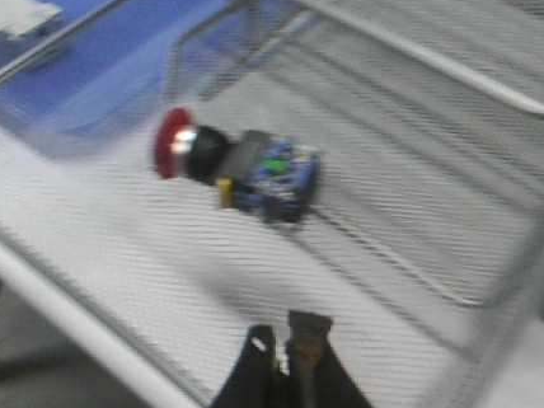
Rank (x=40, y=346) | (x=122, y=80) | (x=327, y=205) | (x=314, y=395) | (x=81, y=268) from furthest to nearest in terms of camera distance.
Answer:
(x=40, y=346) → (x=122, y=80) → (x=327, y=205) → (x=81, y=268) → (x=314, y=395)

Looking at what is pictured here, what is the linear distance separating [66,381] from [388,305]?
2.718 feet

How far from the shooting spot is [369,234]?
0.407 meters

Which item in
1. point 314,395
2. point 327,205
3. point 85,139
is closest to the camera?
point 314,395

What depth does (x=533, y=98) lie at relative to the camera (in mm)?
259

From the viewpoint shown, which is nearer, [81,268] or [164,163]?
[164,163]

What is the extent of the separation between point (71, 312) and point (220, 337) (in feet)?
0.289

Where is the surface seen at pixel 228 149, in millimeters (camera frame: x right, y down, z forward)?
(-21, -26, 297)

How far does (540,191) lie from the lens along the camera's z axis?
43.8 cm

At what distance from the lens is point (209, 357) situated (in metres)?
0.349

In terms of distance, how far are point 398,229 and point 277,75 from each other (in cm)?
17.0

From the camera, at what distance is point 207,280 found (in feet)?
1.250

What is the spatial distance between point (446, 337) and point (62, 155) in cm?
28.3

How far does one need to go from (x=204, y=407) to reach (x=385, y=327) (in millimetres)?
114

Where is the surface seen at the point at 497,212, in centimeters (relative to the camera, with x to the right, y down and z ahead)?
(15.2, 0.6, 42.4)

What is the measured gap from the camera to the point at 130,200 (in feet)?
1.378

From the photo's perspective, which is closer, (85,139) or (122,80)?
(85,139)

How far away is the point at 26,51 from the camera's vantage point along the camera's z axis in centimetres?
47.9

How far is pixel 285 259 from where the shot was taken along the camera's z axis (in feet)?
1.290

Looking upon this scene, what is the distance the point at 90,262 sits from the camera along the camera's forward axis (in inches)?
15.23

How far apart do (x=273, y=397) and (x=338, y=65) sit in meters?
0.445

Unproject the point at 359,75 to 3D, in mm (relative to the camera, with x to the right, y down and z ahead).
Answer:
(70, -103, 501)

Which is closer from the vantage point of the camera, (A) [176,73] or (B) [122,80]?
(A) [176,73]
